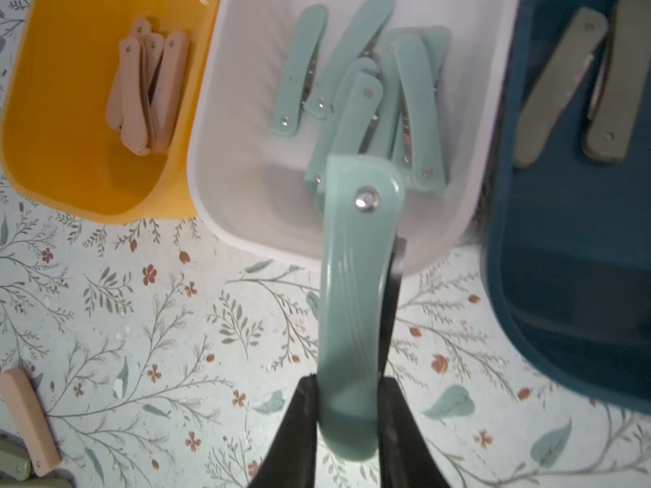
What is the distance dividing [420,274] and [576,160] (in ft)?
0.390

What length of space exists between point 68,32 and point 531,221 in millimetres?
382

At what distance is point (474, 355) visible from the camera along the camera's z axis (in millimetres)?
178

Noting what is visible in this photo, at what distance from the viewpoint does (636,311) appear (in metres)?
0.149

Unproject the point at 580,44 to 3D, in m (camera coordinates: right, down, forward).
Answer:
(0.158, -0.116, 0.155)

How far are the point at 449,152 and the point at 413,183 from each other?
0.031 metres

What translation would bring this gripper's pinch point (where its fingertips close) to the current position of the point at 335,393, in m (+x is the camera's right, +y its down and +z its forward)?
(-0.005, -0.005, -0.009)

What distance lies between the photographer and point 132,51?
0.251 m

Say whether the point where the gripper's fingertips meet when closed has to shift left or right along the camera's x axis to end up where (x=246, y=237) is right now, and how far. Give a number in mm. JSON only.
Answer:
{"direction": "left", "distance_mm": 53}

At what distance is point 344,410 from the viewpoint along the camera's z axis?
0.087m

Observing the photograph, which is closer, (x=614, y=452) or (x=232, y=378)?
(x=614, y=452)

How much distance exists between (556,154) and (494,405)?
157mm

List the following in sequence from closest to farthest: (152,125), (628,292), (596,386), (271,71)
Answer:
(596,386)
(628,292)
(271,71)
(152,125)

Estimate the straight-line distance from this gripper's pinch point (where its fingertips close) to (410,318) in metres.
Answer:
0.109

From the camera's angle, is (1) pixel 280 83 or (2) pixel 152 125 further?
(2) pixel 152 125

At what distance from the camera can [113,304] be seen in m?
0.272

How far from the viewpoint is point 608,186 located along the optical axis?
15.5 cm

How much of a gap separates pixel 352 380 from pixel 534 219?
0.160m

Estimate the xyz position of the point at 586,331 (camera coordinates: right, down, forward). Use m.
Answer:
(0.161, 0.050, 0.156)

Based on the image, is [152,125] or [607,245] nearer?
[607,245]

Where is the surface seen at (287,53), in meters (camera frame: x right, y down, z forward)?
(-0.030, -0.142, 0.218)

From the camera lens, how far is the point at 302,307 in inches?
8.53

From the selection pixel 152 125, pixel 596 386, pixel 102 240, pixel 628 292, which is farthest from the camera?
pixel 102 240

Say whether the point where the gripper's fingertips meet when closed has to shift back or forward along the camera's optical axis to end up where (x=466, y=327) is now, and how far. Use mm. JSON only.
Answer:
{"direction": "forward", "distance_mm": 84}

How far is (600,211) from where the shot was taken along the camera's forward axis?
0.156 meters

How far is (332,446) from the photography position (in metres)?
0.090

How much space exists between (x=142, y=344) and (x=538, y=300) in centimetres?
31.7
